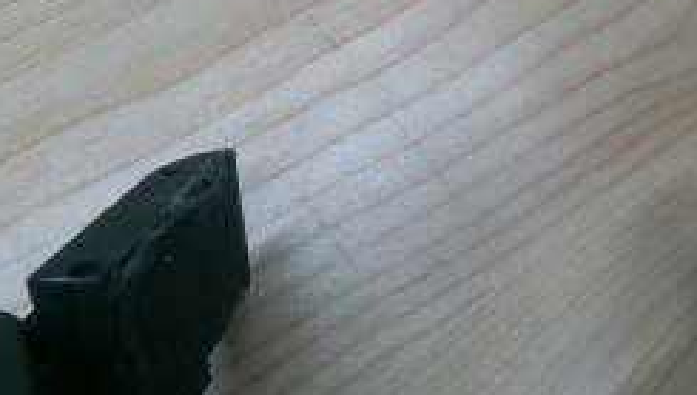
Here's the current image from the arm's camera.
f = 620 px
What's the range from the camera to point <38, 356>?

about 65mm

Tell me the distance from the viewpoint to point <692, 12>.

about 116mm

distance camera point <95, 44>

about 129mm

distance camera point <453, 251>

about 101mm

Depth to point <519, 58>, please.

about 116mm

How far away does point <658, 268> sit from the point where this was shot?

about 95mm

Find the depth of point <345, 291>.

about 101mm

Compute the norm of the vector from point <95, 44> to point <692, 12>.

about 119mm

